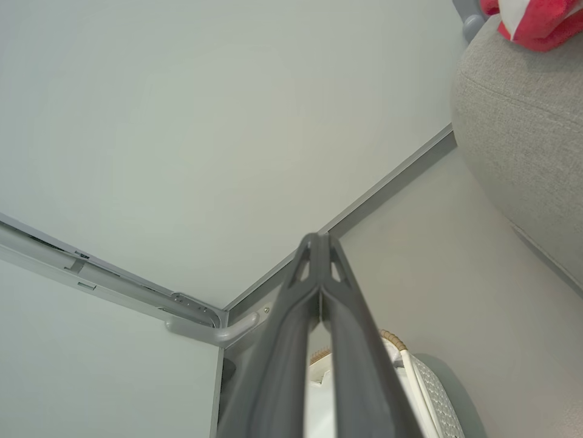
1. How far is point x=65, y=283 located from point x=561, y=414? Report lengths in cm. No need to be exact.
89 centimetres
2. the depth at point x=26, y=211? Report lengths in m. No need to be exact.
0.68 metres
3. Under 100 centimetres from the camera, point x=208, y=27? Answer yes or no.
Yes
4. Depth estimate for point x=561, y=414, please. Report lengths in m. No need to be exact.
0.33 metres
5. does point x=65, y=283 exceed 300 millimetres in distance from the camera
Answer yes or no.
Yes
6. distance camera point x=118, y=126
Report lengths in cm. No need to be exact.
59 centimetres
